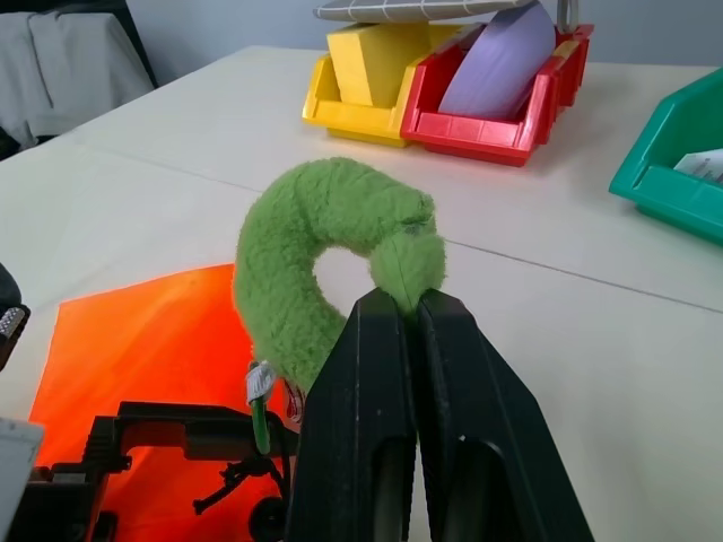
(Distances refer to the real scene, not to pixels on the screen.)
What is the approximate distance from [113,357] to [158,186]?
0.849 feet

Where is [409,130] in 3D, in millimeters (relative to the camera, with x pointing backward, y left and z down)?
(-423, -51, -131)

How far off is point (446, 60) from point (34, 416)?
1.448ft

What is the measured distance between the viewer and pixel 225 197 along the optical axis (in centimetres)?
43.5

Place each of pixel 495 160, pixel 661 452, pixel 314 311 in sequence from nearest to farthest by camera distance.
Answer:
pixel 314 311 → pixel 661 452 → pixel 495 160

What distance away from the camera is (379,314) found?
3.25 inches

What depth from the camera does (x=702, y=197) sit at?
0.273 m

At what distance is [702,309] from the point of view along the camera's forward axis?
0.249m

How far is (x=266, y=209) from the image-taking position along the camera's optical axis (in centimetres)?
11.0

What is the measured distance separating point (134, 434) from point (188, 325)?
114 mm

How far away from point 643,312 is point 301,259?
0.233 meters

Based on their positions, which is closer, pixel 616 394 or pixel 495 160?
pixel 616 394

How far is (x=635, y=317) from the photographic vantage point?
252mm

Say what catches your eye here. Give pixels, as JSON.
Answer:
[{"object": "fuzzy green ring", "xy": [329, 265]}]

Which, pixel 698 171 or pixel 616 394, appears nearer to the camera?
pixel 616 394

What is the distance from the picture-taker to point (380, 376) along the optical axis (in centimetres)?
6.5

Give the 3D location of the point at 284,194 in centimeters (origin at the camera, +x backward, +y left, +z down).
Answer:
(-11.0, 1.8, -1.8)

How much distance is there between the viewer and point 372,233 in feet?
0.339
